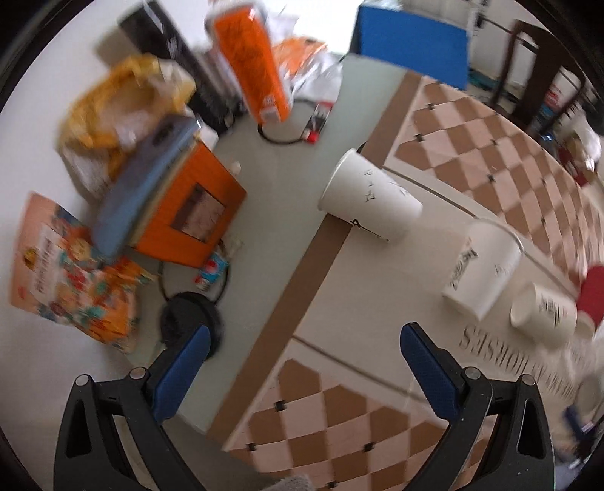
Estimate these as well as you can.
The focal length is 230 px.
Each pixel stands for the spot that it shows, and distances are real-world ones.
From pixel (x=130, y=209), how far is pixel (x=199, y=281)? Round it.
13 cm.
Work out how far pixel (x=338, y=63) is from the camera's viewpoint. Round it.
33 cm.
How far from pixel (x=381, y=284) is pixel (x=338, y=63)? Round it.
42 cm.
